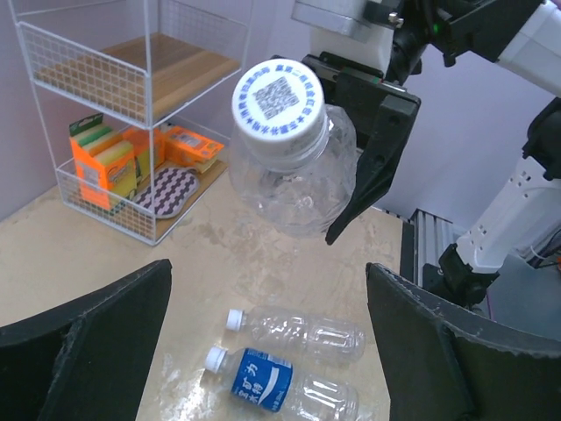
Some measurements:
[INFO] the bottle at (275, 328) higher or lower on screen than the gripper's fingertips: lower
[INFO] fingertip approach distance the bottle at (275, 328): 140 mm
